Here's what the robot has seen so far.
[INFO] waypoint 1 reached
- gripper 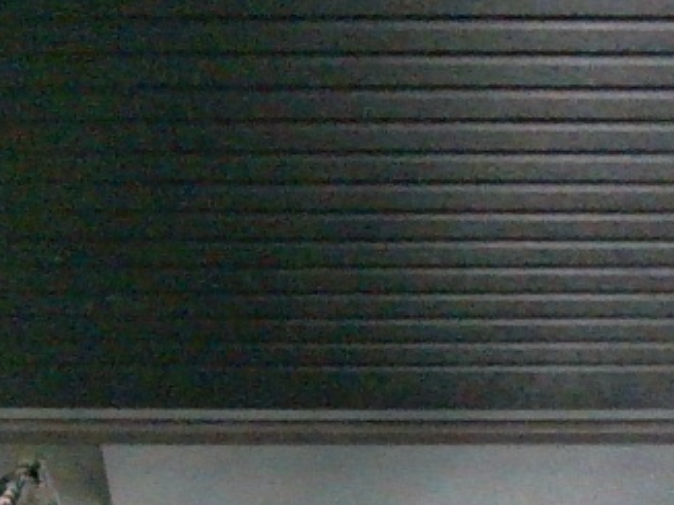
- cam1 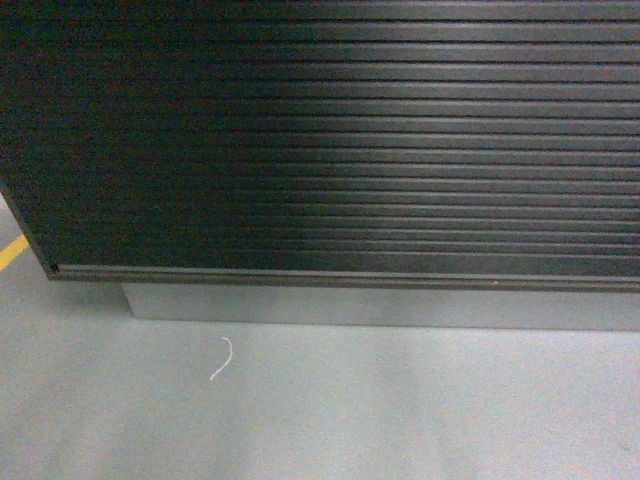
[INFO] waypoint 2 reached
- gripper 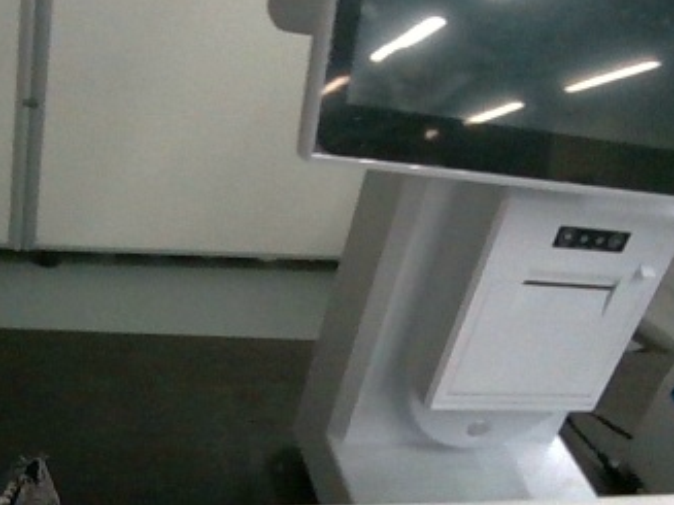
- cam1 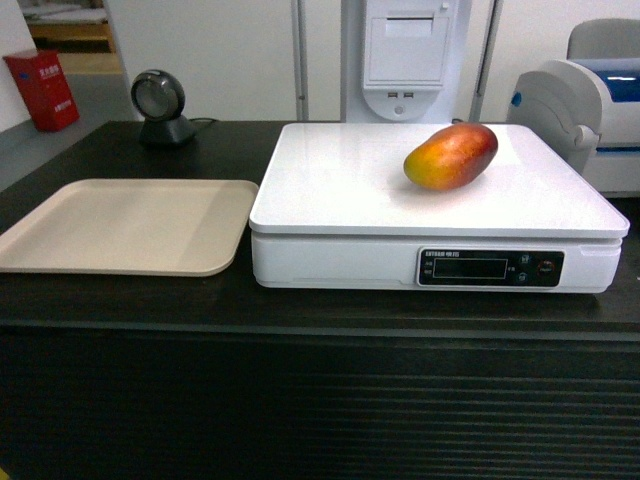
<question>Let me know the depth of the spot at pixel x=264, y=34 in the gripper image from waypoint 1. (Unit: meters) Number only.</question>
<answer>0.533</answer>
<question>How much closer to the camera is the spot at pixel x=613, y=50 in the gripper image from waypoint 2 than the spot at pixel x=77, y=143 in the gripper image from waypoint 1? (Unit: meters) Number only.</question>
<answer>0.168</answer>
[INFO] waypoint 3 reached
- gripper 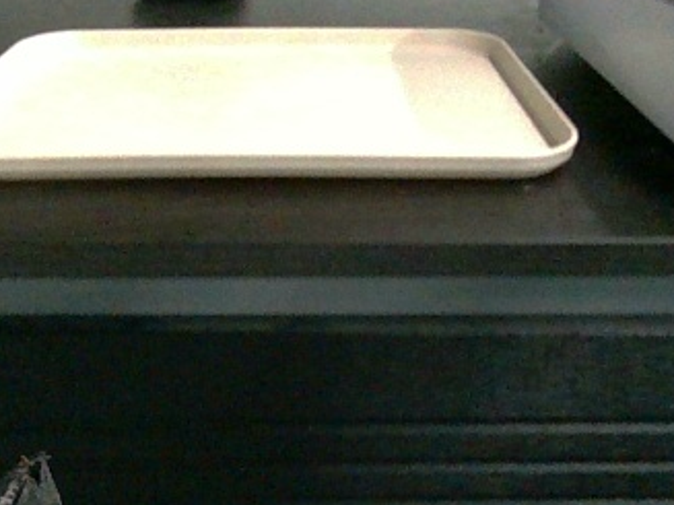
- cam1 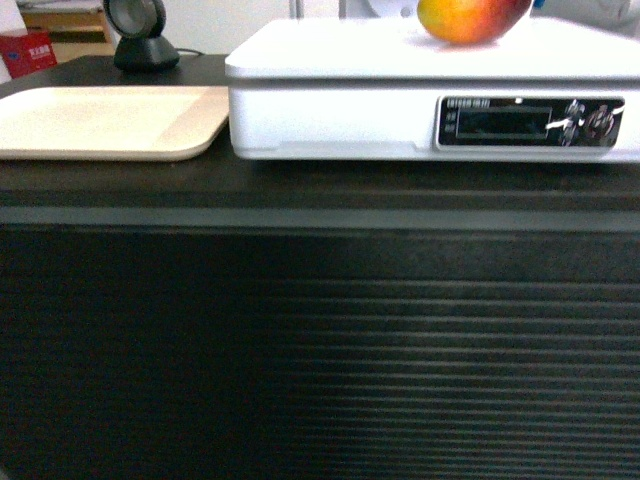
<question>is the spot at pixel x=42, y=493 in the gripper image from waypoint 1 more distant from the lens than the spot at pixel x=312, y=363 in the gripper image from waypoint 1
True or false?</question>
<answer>false</answer>
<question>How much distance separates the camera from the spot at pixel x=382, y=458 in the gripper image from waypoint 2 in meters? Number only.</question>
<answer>0.540</answer>
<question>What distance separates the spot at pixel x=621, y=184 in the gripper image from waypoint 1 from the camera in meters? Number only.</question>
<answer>0.586</answer>
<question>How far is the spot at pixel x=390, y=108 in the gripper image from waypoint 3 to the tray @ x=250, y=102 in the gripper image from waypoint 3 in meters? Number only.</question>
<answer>0.078</answer>
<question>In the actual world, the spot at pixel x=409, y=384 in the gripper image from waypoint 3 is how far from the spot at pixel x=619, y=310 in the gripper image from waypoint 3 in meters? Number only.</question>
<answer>0.087</answer>
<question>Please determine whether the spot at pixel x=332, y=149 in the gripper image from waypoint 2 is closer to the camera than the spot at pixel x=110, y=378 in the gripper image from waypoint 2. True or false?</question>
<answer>true</answer>
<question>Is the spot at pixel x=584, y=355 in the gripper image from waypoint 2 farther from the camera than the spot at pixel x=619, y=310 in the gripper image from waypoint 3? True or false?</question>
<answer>true</answer>
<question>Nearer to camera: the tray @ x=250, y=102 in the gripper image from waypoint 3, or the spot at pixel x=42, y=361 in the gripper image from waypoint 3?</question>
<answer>spot at pixel x=42, y=361 in the gripper image from waypoint 3</answer>
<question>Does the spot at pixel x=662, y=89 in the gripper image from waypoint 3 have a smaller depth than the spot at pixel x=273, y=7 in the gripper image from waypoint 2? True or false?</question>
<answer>true</answer>
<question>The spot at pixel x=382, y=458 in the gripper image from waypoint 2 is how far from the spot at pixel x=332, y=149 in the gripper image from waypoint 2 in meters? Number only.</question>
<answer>0.259</answer>
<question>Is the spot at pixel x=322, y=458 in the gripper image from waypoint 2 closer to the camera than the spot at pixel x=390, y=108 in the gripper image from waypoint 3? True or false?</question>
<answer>false</answer>
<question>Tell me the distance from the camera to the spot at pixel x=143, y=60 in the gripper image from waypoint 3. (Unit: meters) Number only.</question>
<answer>0.534</answer>
